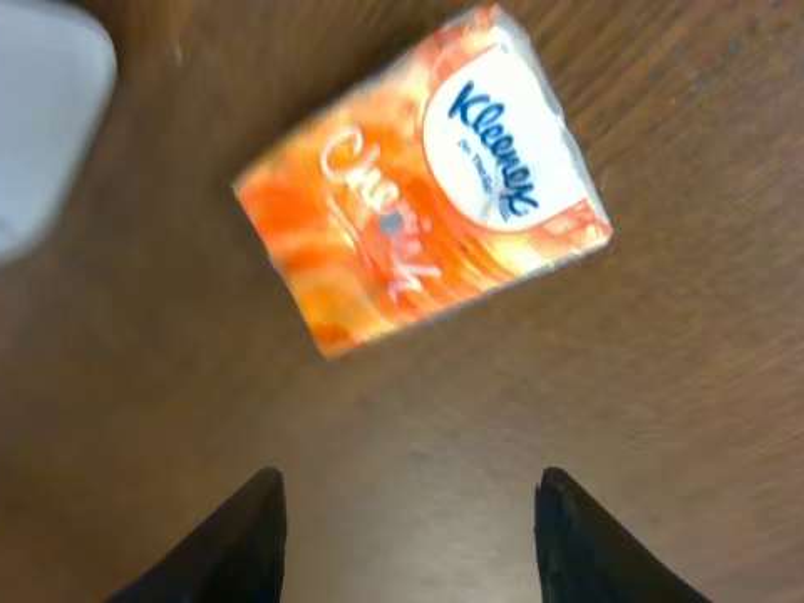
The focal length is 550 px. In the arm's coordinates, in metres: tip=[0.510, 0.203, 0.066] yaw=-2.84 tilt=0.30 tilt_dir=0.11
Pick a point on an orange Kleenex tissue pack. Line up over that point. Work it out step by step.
Orange Kleenex tissue pack: at (419, 200)
Spot straight below the gripper: (473, 335)
Offset right in the image ≈ -0.009 m
Offset up in the image ≈ 0.044 m
Image right, in the arm's axes = (cos(yaw), sin(yaw)) = (cos(-2.84), sin(-2.84)) = (-0.955, -0.297)
Image up, in the arm's axes = (-sin(yaw), cos(yaw)) = (0.297, -0.955)
Move = offset right × image right + offset up × image up = -0.009 × (-0.955, -0.297) + 0.044 × (0.297, -0.955) = (0.022, -0.039) m
Goal = tip + move = (0.510, 0.203) + (0.022, -0.039) = (0.532, 0.164) m
Length of the move = √(0.022² + (-0.039)²) = 0.045 m
Lined up to begin with (within 0.02 m)? 0.045 ≥ 0.02, so no
